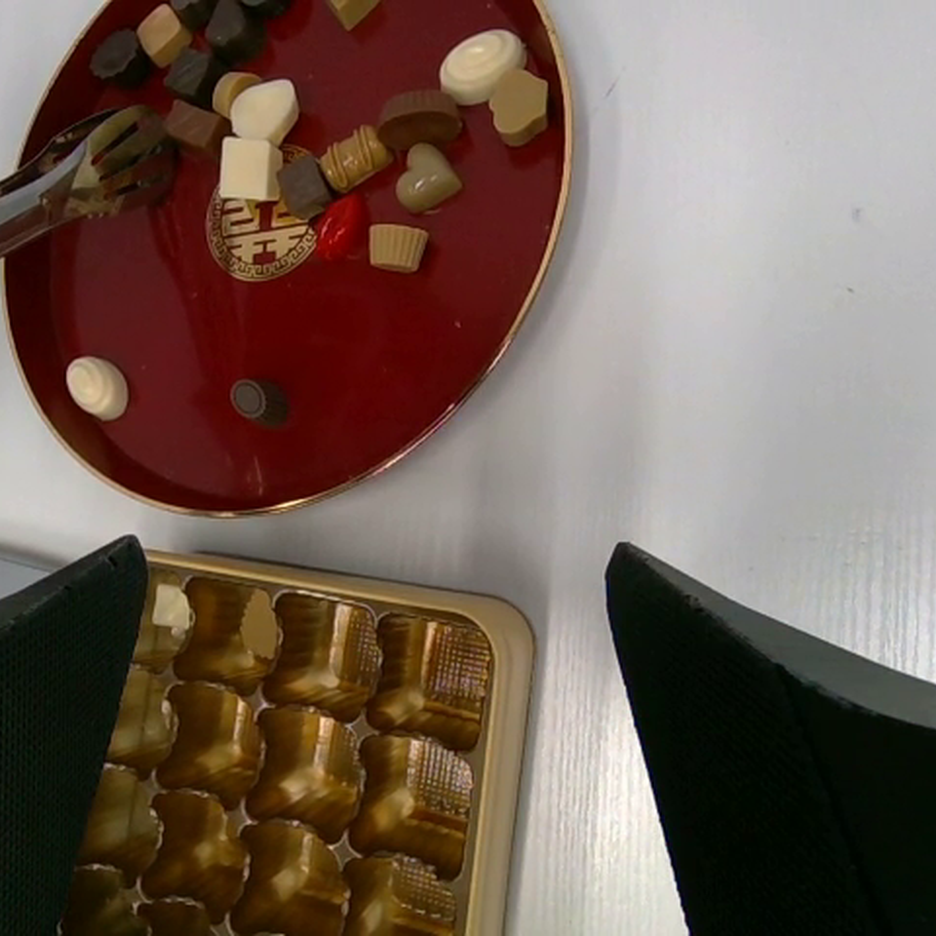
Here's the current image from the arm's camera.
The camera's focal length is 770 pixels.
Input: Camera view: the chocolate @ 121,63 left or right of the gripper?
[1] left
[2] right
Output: [1] left
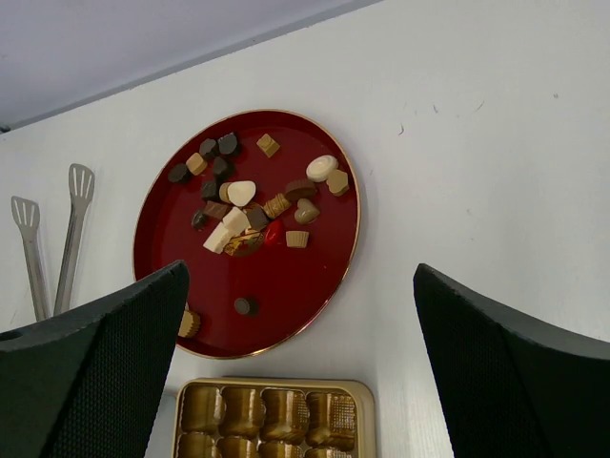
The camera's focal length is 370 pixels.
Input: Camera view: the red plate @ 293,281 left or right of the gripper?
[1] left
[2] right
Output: [1] left
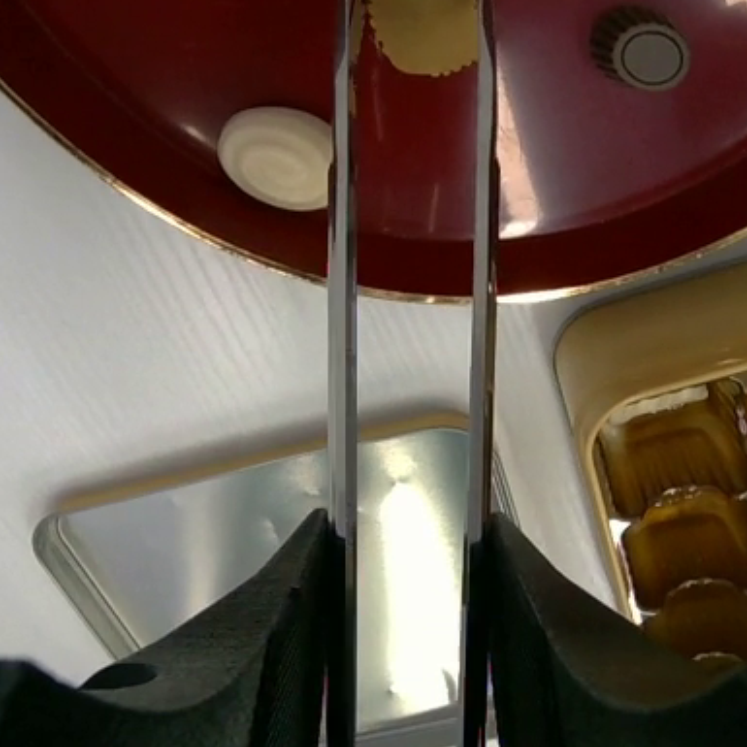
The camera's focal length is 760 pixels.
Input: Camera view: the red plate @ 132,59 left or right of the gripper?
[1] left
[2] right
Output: [1] left
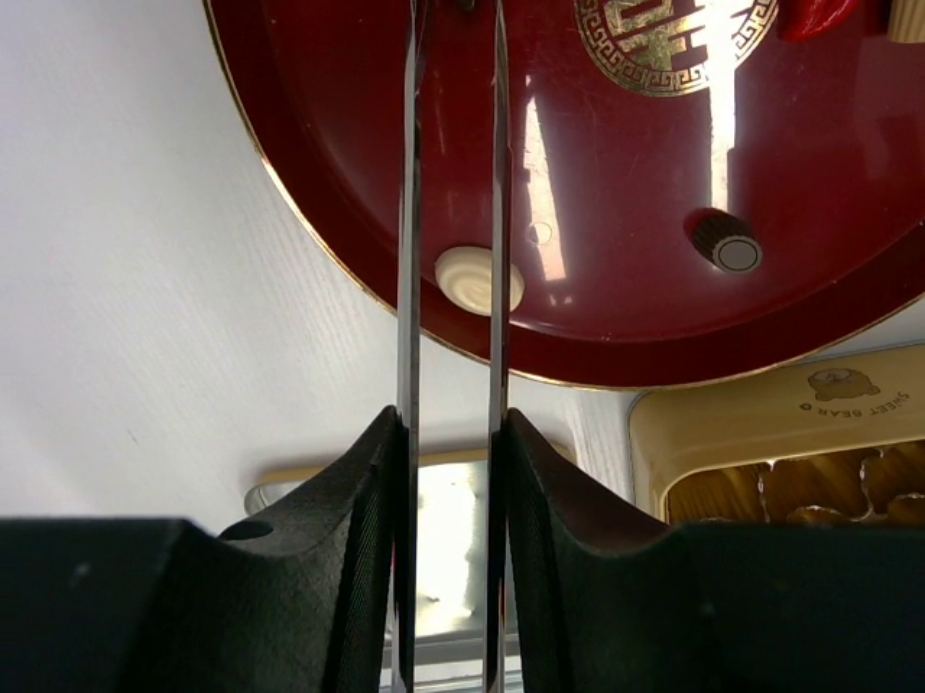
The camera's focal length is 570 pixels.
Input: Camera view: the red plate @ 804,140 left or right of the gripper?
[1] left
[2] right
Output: [2] right
